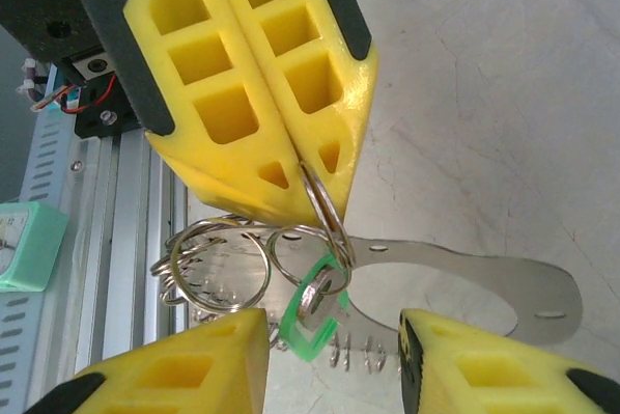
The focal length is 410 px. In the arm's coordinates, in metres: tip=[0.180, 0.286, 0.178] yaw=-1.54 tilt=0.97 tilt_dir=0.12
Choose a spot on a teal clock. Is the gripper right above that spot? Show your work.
Teal clock: at (33, 227)
Where the gripper would land: (367, 374)
Offset right in the image ~ -0.233 m
Offset up in the image ~ 0.095 m
Image right, in the arm's axes = (cos(yaw), sin(yaw)) = (cos(-1.54), sin(-1.54)) = (0.031, -1.000)
Image up, in the arm's axes = (-sin(yaw), cos(yaw)) = (1.000, 0.031)
Move = offset right * image right + offset up * image up = -0.233 * (0.031, -1.000) + 0.095 * (1.000, 0.031) = (0.088, 0.236) m
New position = tip + move = (0.180, 0.286) + (0.088, 0.236) = (0.268, 0.522) m
Length of the move = sqrt(0.088**2 + 0.236**2) = 0.252 m
Lined up (within 0.02 m)? 0.252 >= 0.02, so no
